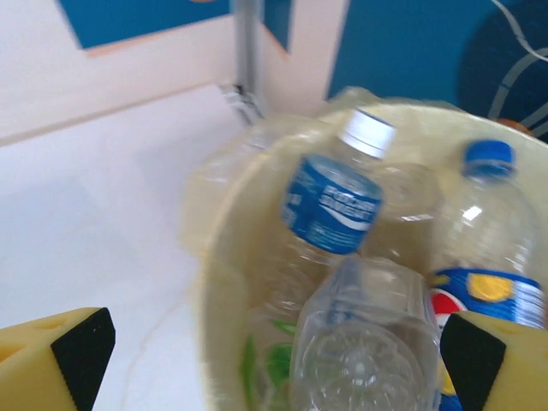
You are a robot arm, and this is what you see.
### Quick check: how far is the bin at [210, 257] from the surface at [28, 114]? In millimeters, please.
~565 millimeters

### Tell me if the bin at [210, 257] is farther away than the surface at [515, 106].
No

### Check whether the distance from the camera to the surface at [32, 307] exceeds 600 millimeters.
No

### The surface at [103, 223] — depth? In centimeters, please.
~50.5 centimeters

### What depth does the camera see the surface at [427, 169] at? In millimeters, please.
~255 millimeters

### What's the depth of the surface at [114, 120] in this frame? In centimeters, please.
~61.2 centimeters

